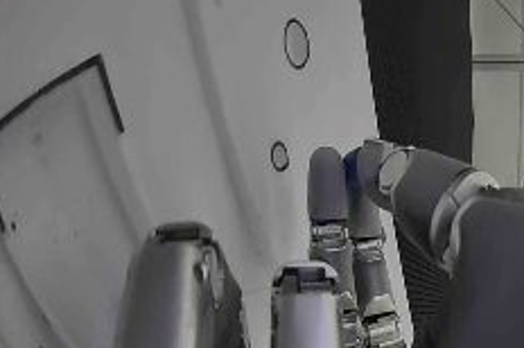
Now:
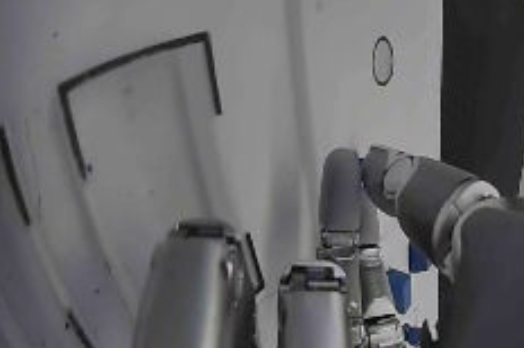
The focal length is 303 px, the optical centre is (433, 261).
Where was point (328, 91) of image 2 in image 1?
[241, 87]
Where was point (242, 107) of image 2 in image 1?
[153, 124]
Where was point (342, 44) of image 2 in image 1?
[248, 36]
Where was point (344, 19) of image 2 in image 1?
[247, 11]
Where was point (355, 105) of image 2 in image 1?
[273, 94]
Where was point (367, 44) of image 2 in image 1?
[276, 30]
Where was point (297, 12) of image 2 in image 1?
[195, 16]
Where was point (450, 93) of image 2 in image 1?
[379, 64]
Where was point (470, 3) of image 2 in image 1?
out of view
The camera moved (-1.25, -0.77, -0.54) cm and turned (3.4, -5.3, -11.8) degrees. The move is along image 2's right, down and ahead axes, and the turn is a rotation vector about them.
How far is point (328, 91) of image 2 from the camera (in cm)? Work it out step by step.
Same point in image 1: (241, 87)
Lens distortion: too large to triangulate
Depth ≈ 12.5 cm
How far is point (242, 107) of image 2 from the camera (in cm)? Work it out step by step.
Same point in image 1: (153, 124)
Lens distortion: too large to triangulate
Depth ≈ 8.8 cm
